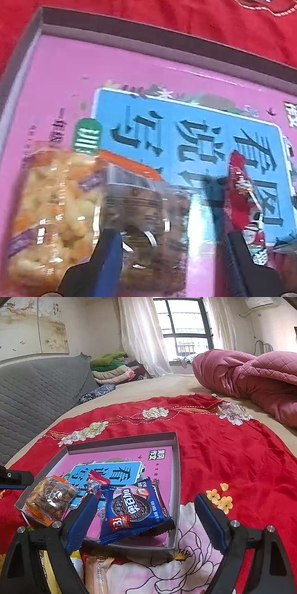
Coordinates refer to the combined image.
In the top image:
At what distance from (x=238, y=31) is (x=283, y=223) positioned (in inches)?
8.37

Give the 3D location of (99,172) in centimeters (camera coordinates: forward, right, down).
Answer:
(17.8, -2.7, 1.3)

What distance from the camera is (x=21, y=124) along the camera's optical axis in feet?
0.697

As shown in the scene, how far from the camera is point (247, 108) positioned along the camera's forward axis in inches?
11.09

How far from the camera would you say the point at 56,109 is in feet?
0.744

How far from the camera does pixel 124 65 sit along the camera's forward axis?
265 millimetres

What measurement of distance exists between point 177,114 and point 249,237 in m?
0.112

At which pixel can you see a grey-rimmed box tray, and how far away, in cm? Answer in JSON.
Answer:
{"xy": [182, 42], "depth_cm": 27.1}

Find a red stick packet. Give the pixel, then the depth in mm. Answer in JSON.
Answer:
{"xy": [240, 195], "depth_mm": 205}

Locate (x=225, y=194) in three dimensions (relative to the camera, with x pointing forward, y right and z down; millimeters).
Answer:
(214, 52, 31)

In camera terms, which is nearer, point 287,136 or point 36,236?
point 36,236

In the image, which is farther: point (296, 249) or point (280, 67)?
point (280, 67)

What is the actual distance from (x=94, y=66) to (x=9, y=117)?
0.272 feet

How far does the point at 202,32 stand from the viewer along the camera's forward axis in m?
0.314

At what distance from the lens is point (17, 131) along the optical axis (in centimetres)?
20.9

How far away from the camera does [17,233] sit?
151 millimetres

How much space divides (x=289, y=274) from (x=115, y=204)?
0.133 metres

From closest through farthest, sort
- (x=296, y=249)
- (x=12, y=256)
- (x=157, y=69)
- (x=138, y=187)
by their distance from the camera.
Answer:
(x=12, y=256) < (x=138, y=187) < (x=296, y=249) < (x=157, y=69)

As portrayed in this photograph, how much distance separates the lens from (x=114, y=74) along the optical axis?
0.258m
